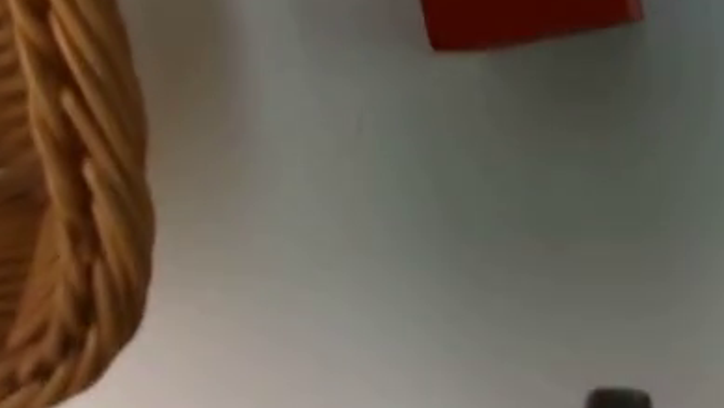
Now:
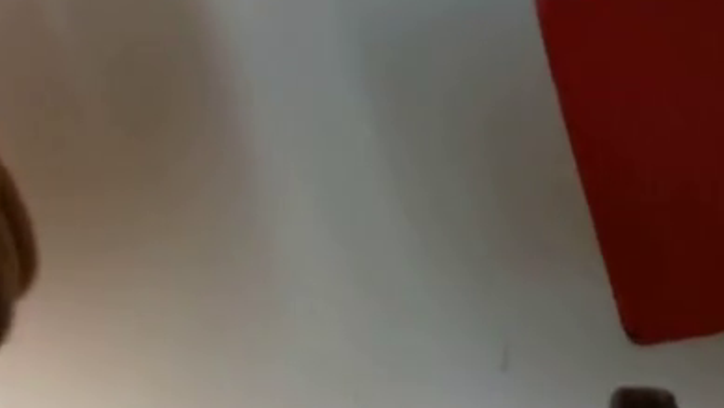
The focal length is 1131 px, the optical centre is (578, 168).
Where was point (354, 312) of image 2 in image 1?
[269, 89]
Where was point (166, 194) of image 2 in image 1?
[145, 5]
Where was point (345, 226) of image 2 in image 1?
[268, 29]
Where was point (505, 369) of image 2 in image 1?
[369, 129]
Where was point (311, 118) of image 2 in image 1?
out of view
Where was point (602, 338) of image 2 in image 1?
[434, 106]
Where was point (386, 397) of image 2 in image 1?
[287, 149]
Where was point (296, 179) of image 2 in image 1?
out of view
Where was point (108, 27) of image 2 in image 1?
out of view
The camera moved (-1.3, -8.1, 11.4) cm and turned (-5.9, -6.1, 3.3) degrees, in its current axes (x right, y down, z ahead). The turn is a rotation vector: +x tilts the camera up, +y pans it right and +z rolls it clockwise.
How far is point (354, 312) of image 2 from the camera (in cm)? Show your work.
Same point in image 1: (269, 89)
Lens distortion: small
Corrected for the turn = (269, 89) rotated by (5.9, 6.1, -3.3) degrees = (385, -12)
Parallax in y = -12 − 312 = -324 px
Pixels from centre = -12 − 168 = -180 px
Depth = (focal length × move down − pixels from centre × move ahead) ÷ parallax = (1131 × (-8.1) − (-180) × 11.4) ÷ (-324) = (-9161.1 − (-2052)) ÷ (-324) = -7109.1 ÷ (-324) = 21.9 cm
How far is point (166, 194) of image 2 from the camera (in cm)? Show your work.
Same point in image 1: (145, 5)
Lens distortion: small
Corrected for the turn = (145, 5) rotated by (5.9, 6.1, -3.3) degrees = (260, -87)
Parallax in y = -87 − 194 = -281 px
Pixels from centre = -87 − 168 = -255 px
Depth = (focal length × move down − pixels from centre × move ahead) ÷ parallax = (1131 × (-8.1) − (-255) × 11.4) ÷ (-281) = (-9161.1 − (-2907)) ÷ (-281) = -6254.1 ÷ (-281) = 22.3 cm
